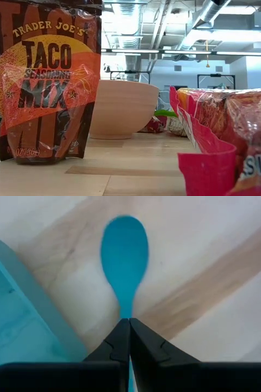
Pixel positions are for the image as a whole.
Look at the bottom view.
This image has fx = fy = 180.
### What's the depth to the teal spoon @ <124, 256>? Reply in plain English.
It's roughly 0.136 meters from the lens.

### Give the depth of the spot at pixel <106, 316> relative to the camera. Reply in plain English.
Somewhere near 0.136 meters.

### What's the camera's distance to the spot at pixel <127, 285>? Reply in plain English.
0.137 meters from the camera.

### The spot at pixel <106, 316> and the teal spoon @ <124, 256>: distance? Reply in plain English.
~0.049 meters

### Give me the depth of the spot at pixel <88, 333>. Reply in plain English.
I'd estimate 0.135 meters.

